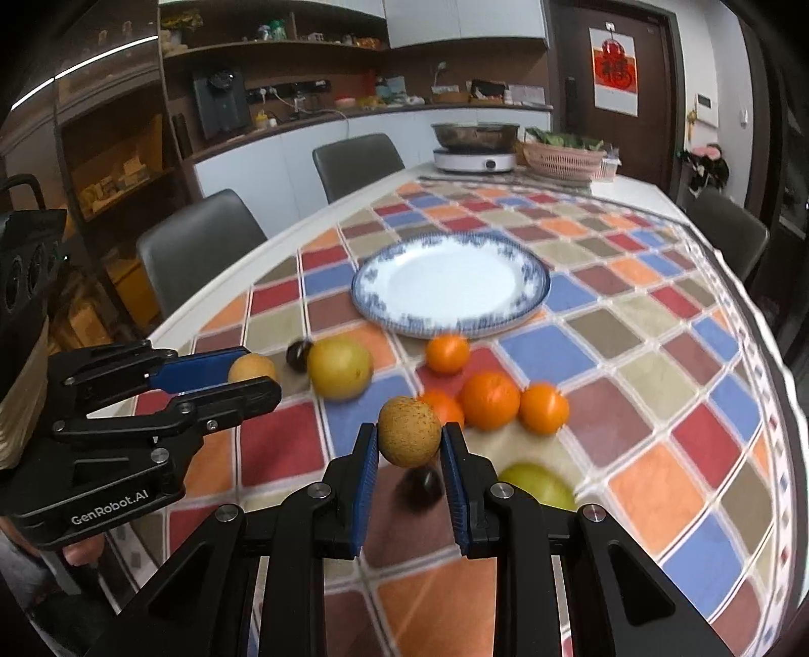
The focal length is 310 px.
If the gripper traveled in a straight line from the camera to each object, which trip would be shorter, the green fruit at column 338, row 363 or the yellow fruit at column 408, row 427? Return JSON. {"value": "the yellow fruit"}
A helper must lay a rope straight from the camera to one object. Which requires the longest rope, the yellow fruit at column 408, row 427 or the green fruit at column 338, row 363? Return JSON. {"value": "the green fruit"}
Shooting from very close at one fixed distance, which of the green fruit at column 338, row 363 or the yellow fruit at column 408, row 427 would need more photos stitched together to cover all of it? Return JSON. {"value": "the green fruit"}
